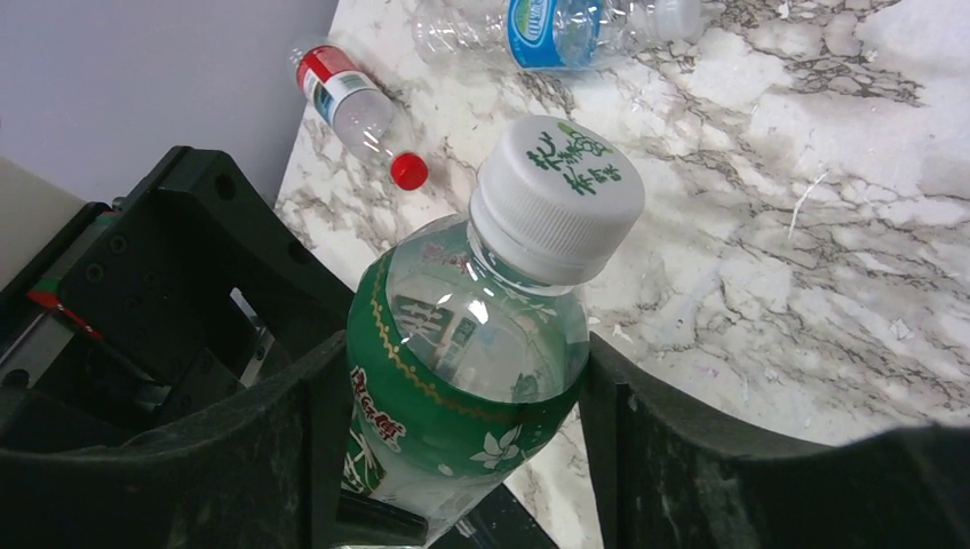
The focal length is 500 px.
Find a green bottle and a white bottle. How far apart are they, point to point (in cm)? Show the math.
Green bottle: pixel (469, 331), depth ≈ 11.0 cm
White bottle: pixel (368, 122), depth ≈ 46.4 cm
Gap across the image ≈ 19.1 cm
Depth gap = 46.4 - 11.0 = 35.4 cm
Straight-line distance = √(gap across the image² + depth gap²) = √(19.1² + 35.4²) = 40.2 cm
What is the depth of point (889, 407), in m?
0.263
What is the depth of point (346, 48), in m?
0.562
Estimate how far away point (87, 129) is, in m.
0.523
